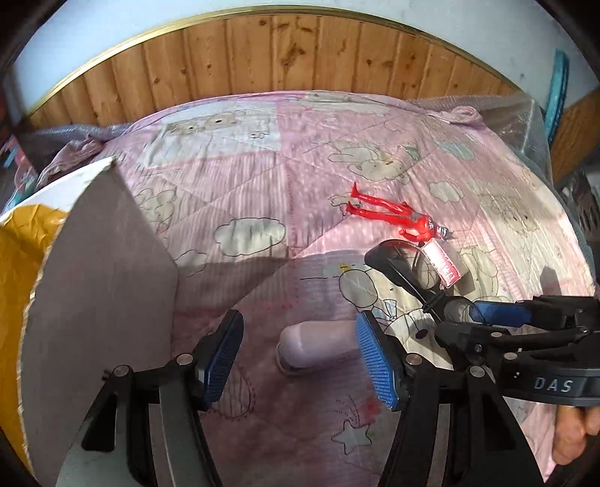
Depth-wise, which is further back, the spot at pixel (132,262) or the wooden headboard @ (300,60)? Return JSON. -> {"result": "wooden headboard @ (300,60)"}
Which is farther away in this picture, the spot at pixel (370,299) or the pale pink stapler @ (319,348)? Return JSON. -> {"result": "spot at pixel (370,299)"}
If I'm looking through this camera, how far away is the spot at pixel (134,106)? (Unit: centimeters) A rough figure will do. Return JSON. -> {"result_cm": 35}
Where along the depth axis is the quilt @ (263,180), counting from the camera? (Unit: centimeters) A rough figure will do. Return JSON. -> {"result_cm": 26}
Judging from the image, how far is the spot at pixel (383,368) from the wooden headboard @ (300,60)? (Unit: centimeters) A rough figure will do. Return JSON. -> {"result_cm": 54}
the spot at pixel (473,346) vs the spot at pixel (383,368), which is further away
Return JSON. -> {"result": "spot at pixel (473,346)"}
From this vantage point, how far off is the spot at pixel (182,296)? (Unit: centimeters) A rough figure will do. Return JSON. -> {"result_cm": 17}
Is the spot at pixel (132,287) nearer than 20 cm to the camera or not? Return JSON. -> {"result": true}
